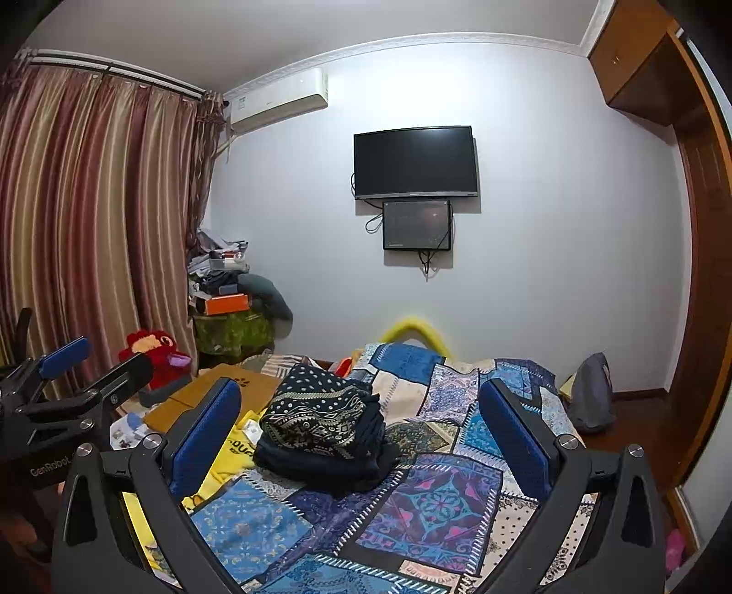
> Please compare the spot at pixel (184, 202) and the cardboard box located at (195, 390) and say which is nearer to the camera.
cardboard box located at (195, 390)
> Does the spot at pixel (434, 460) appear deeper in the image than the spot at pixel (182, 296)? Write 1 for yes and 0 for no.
0
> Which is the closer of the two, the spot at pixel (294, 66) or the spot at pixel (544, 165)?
spot at pixel (544, 165)
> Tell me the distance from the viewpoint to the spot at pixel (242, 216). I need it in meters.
1.90
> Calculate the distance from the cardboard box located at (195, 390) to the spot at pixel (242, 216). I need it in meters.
1.44
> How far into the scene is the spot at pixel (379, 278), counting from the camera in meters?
1.67
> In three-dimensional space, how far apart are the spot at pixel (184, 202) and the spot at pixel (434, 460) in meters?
2.07
